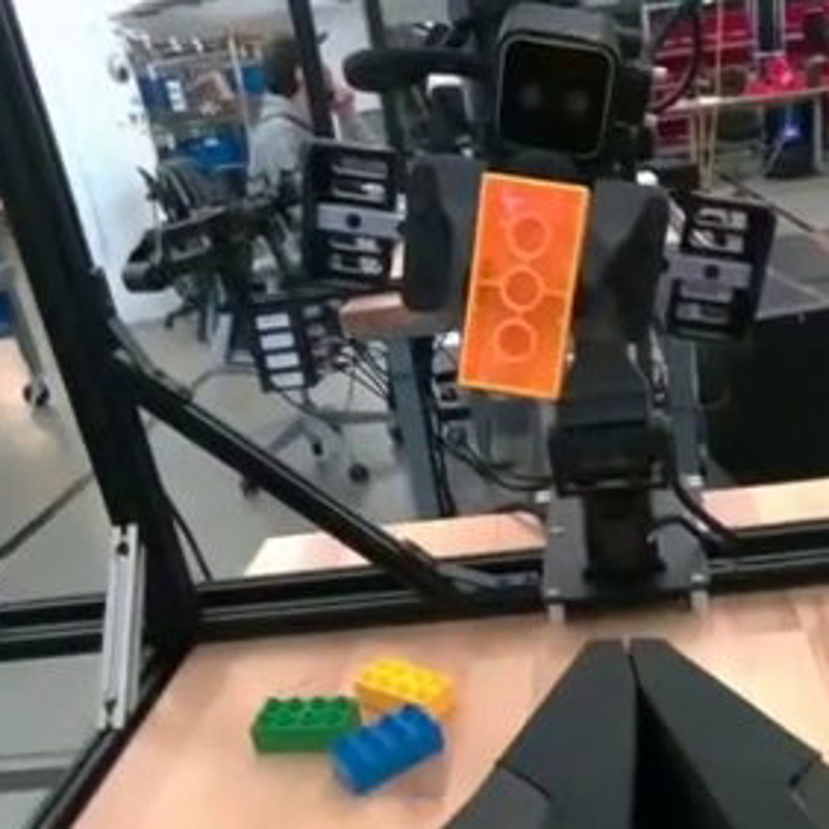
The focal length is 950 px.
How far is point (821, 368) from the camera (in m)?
2.492
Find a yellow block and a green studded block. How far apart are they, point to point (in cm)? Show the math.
Yellow block: pixel (395, 686), depth: about 62.5 cm
Green studded block: pixel (298, 727), depth: about 60.7 cm
Offset in the image plane: about 6.4 cm
Depth offset = 62.5 - 60.7 = 1.8 cm
Straight-line distance = sqrt(offset in the image plane^2 + depth offset^2) = sqrt(6.4^2 + 1.8^2) = 6.6 cm
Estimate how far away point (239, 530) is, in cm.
289.4
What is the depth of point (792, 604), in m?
0.693
